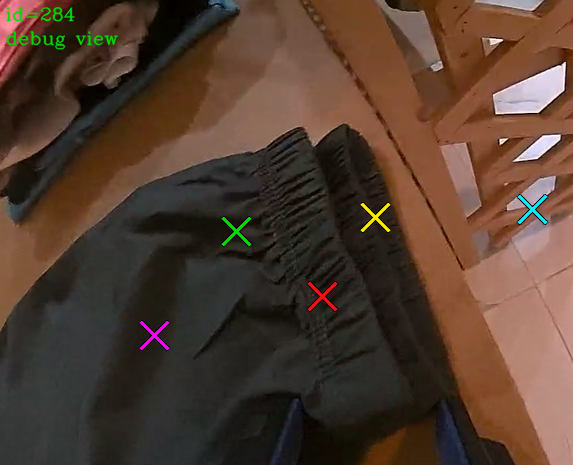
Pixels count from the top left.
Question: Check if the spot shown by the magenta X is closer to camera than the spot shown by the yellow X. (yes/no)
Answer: no

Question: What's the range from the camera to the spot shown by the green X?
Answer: ~144 mm

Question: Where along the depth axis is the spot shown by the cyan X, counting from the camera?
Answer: ~517 mm

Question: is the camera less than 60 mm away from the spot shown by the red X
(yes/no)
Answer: no

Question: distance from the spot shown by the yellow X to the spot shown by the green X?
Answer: ~50 mm

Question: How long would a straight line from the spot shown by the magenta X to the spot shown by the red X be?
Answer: ~69 mm

